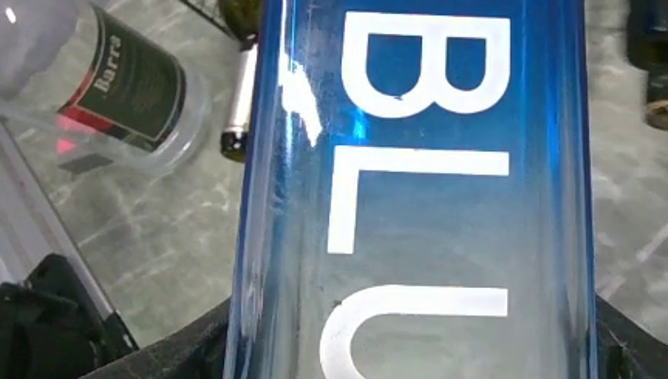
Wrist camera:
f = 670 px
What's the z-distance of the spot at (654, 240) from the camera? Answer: ~14 in
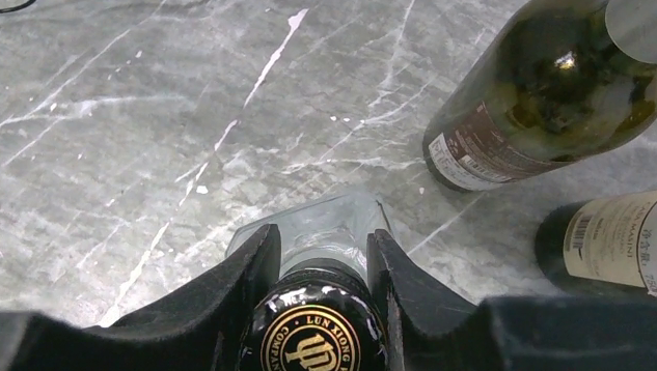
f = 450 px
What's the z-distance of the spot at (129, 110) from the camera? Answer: ~15 in
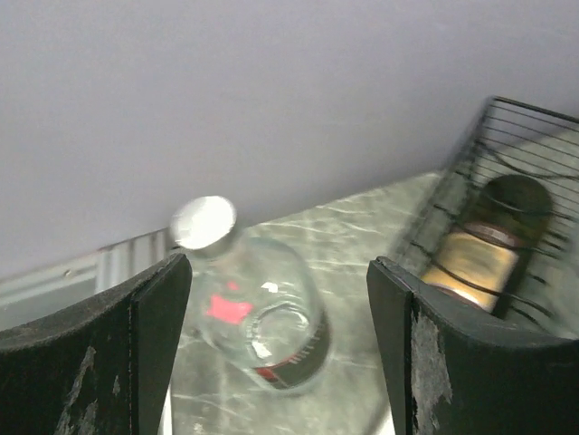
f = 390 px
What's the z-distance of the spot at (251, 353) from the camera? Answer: ~11 in
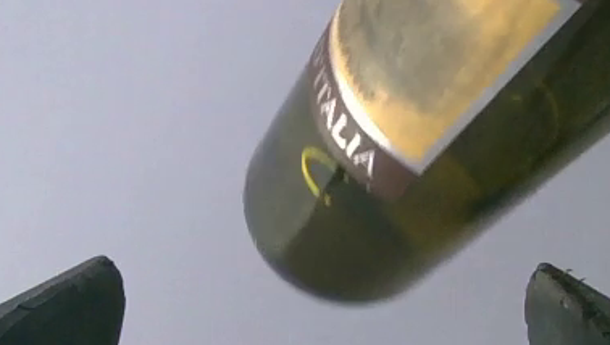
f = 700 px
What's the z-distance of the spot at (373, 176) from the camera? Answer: ~7 in
